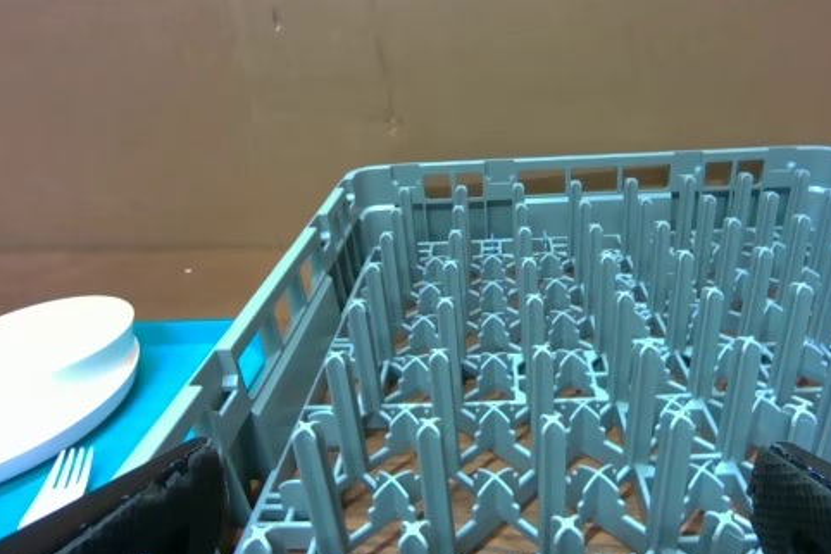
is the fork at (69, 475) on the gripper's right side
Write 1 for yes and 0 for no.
0

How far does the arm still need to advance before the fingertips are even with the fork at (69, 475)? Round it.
Estimated 17cm.

